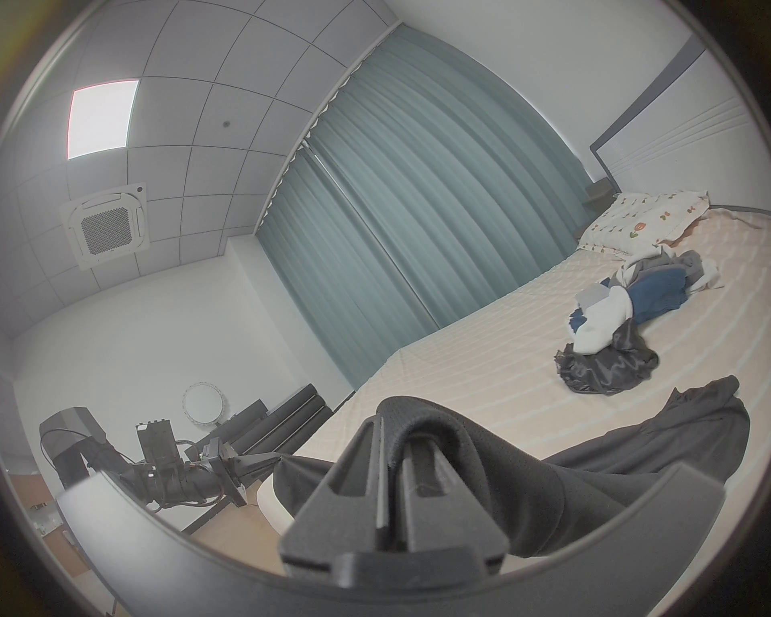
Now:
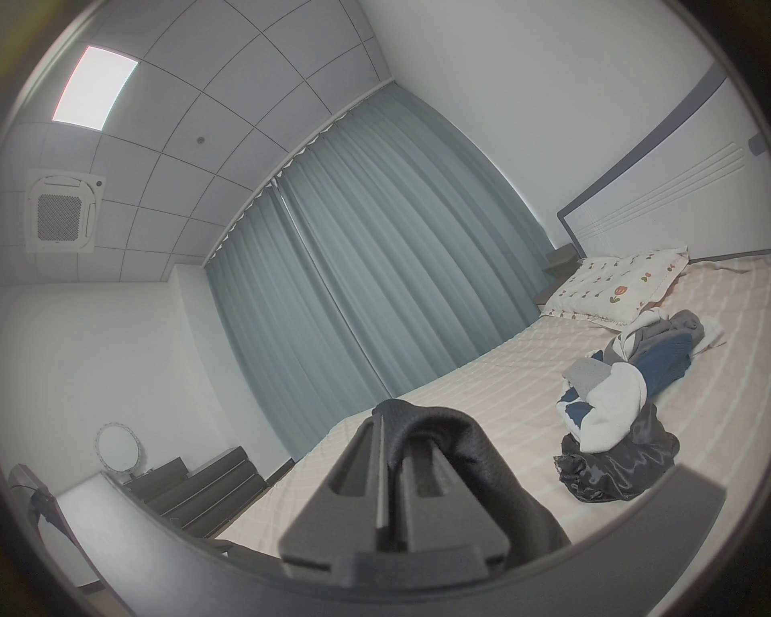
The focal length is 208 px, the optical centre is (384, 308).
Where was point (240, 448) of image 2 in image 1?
[310, 386]
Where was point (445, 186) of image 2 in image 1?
[475, 123]
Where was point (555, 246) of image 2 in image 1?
[593, 179]
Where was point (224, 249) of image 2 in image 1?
[270, 214]
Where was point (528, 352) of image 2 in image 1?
[558, 282]
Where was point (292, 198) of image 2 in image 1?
[326, 155]
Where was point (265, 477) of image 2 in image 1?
[333, 408]
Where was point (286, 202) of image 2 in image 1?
[321, 160]
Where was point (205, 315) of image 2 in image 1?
[265, 276]
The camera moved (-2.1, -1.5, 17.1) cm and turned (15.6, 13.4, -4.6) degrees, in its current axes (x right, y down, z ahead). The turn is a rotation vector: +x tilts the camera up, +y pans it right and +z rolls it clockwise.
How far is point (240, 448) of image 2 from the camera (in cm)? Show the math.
Same point in image 1: (310, 386)
Lens distortion: too large to triangulate
Estimated depth ≈ 168.9 cm
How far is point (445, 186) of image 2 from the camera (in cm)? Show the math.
Same point in image 1: (475, 123)
Lens distortion: too large to triangulate
Estimated depth ≈ 144.8 cm
